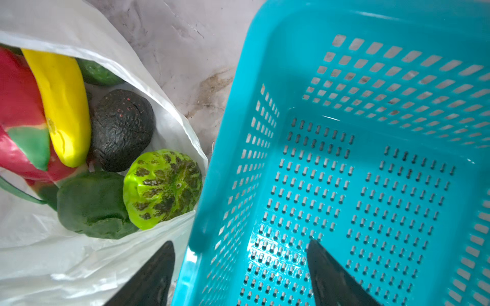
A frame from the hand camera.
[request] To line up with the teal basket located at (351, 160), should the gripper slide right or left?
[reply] right
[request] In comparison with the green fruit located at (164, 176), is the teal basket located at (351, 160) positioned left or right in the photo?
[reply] right
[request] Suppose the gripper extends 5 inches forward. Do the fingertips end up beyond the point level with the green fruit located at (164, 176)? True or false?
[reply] true
